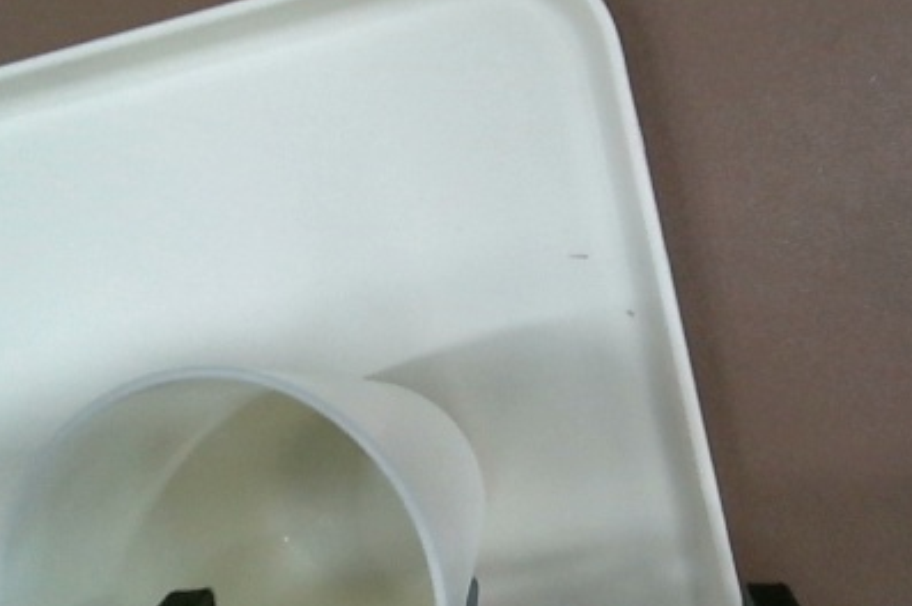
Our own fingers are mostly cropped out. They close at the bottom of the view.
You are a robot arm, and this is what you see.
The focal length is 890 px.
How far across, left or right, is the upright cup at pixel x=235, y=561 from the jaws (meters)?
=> 0.060 m left to line up with the upright cup at pixel x=235, y=561.
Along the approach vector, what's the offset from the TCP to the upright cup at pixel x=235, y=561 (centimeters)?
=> Something like 4.4 cm.
